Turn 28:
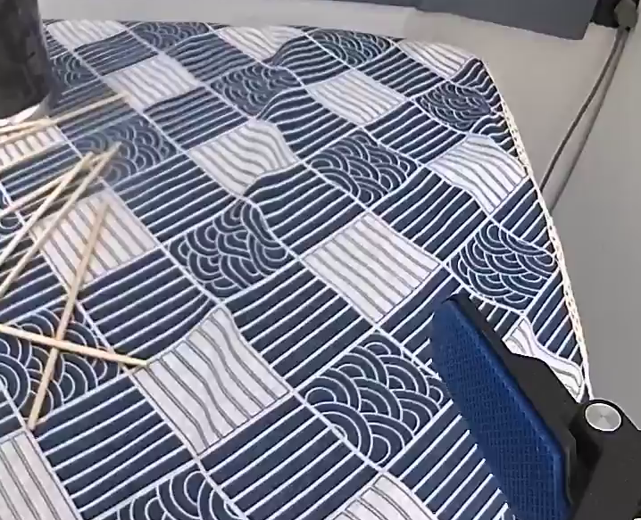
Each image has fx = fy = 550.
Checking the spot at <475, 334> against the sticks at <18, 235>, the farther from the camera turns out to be the sticks at <18, 235>.
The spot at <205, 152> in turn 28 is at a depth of 0.45 m.
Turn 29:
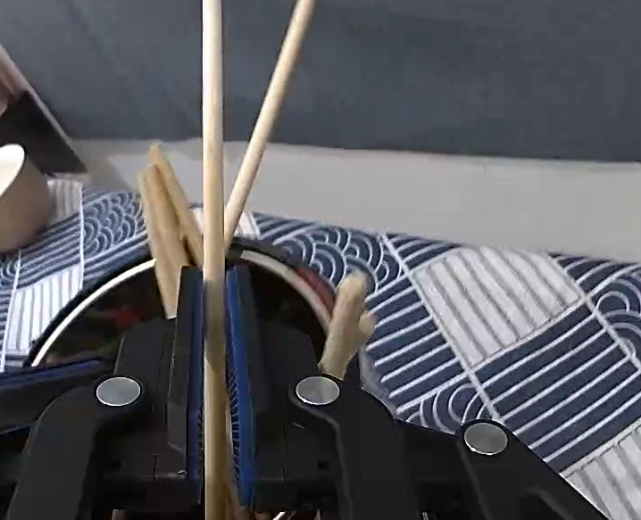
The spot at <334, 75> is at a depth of 0.34 m.
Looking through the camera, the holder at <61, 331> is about 0.16 m away.
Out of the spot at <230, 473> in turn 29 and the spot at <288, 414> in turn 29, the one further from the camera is the spot at <230, 473> in turn 29.
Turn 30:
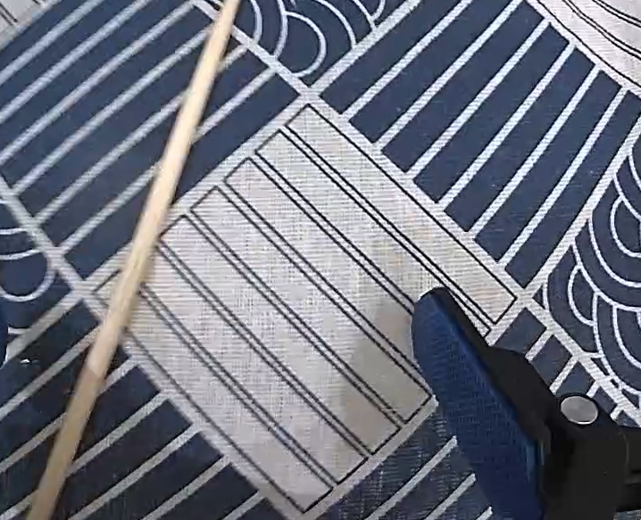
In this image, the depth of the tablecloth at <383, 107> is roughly 0.14 m.
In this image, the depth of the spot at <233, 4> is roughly 0.14 m.
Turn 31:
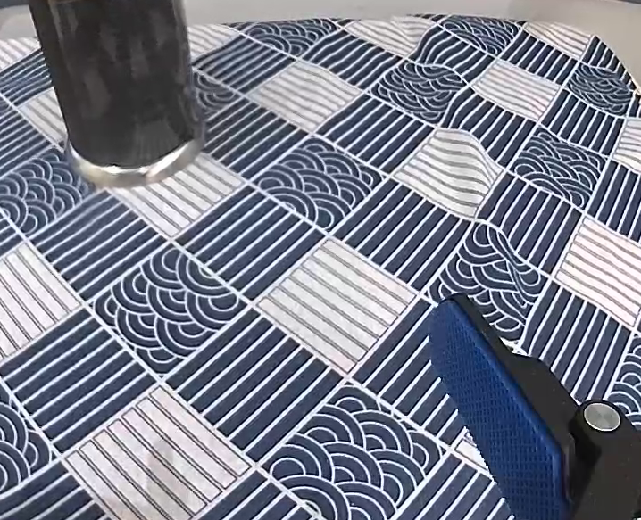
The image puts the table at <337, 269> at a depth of 0.36 m.
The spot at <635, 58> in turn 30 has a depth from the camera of 0.15 m.
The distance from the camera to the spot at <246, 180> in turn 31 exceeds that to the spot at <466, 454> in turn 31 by 0.11 m.
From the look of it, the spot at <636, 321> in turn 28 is 0.63 m from the camera.
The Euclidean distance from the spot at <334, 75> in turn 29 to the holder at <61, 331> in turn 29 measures 0.25 m.
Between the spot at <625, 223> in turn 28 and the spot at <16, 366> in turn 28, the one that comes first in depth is the spot at <16, 366> in turn 28.
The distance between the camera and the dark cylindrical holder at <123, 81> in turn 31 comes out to 0.32 m.
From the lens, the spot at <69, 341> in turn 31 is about 0.31 m away.
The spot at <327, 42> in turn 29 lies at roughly 0.32 m from the camera.
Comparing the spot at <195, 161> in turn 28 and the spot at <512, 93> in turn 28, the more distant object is the spot at <512, 93> in turn 28.
